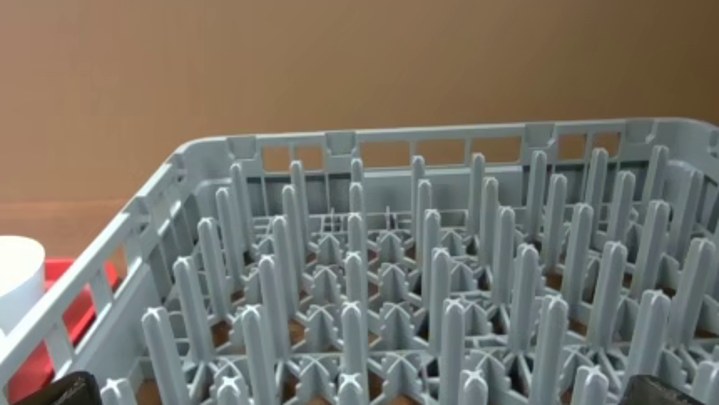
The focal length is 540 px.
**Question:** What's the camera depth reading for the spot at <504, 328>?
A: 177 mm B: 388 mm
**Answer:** B: 388 mm

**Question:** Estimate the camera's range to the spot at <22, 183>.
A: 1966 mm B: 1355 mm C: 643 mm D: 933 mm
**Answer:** C: 643 mm

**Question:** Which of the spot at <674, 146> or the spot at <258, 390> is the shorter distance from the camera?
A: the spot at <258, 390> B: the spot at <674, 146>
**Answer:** A: the spot at <258, 390>

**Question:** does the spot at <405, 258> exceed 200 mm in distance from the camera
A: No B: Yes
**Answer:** B: Yes

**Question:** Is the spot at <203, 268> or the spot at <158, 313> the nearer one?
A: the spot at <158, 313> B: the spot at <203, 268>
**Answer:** A: the spot at <158, 313>

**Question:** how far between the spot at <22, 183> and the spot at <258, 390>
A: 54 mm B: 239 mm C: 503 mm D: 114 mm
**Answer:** C: 503 mm

